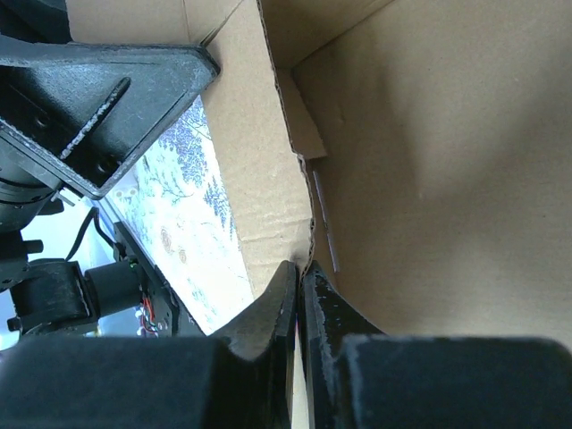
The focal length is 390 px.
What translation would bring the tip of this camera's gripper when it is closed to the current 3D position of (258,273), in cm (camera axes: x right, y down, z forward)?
(-1.8, 0.6, 1.8)

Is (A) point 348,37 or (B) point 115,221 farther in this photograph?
(B) point 115,221

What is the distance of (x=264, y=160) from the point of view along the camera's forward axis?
15.5cm

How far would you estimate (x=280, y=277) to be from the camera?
118mm

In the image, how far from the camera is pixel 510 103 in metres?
0.134

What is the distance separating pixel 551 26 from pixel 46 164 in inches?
8.19

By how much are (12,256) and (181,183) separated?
147 mm

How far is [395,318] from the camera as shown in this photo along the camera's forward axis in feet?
0.643

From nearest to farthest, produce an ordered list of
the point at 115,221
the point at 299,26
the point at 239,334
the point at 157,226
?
the point at 239,334 → the point at 299,26 → the point at 157,226 → the point at 115,221

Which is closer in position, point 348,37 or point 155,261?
point 348,37

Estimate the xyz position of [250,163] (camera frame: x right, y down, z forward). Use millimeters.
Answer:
(-14, -21, 162)

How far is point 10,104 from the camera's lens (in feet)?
0.555

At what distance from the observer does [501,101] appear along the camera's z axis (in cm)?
13.6

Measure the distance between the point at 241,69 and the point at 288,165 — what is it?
0.144 ft

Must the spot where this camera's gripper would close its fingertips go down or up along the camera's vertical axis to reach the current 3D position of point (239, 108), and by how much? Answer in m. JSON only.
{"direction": "up", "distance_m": 0.063}

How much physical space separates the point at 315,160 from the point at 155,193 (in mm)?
270

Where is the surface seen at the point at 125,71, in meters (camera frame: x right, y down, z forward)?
(-0.065, -0.058, 0.159)

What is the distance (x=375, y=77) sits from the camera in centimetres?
17.7

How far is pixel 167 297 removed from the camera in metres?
0.457

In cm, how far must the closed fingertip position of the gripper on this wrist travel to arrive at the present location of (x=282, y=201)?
2.6

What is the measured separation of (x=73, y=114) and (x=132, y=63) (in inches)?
1.62

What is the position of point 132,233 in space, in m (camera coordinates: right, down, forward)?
(-0.208, 0.026, 0.535)

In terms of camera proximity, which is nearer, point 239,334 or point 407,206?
point 239,334

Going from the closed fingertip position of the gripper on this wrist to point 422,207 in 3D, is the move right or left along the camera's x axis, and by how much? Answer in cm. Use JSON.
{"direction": "right", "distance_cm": 5.5}

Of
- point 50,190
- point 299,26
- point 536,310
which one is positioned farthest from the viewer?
point 50,190

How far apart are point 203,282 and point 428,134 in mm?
279

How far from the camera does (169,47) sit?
0.154 metres
